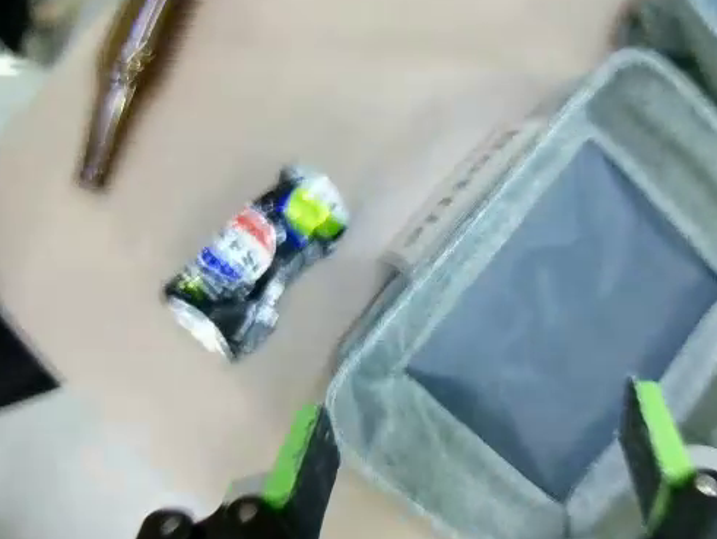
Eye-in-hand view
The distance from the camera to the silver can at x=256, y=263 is 13 in.
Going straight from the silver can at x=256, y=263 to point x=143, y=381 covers 5 in.
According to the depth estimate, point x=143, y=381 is 14 in from the camera.
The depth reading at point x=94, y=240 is 14 in.
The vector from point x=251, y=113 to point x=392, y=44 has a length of 4 in.
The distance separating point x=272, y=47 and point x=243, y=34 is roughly 1 in.
